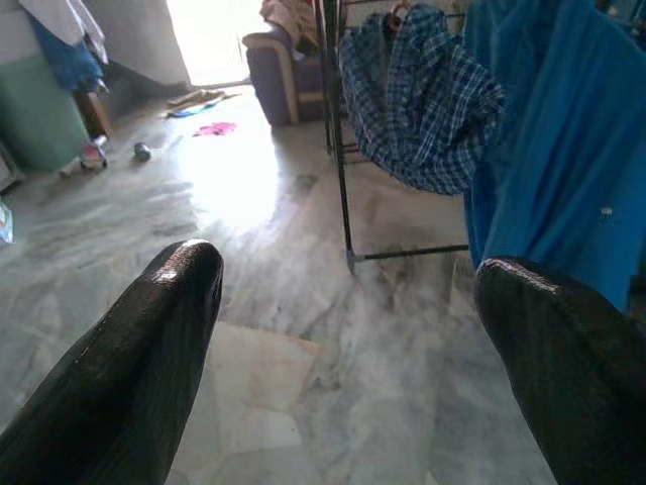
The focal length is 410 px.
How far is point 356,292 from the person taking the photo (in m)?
1.127

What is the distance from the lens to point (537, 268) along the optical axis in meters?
0.084

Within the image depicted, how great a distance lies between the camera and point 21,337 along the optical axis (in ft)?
3.620

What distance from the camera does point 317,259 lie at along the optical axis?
125.1 cm

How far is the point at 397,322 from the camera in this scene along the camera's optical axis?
40.76 inches

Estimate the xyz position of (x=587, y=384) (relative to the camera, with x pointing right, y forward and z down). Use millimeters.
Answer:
(40, 63, 21)

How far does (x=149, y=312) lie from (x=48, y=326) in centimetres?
130.4

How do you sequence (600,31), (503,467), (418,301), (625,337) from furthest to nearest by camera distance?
(418,301)
(503,467)
(600,31)
(625,337)

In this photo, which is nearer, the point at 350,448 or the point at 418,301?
the point at 350,448

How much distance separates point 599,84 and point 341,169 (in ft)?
2.205

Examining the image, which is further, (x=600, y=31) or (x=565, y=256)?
(x=565, y=256)

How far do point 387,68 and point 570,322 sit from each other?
2.019 ft

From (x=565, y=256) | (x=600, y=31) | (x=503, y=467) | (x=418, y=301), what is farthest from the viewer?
(x=418, y=301)

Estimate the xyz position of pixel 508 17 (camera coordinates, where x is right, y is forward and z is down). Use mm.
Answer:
(280, 635, -350)

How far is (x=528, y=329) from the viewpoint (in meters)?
0.079

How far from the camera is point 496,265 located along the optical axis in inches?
3.67

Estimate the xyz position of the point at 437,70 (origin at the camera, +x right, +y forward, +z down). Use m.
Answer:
(0.145, 0.539, -0.228)

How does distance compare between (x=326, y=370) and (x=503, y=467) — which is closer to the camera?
(x=503, y=467)

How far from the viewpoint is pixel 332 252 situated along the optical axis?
1271mm

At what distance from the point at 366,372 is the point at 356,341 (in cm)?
8.9

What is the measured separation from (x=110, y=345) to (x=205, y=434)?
906 mm

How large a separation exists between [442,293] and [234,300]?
22.24 inches

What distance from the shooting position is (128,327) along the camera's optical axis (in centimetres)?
6.3
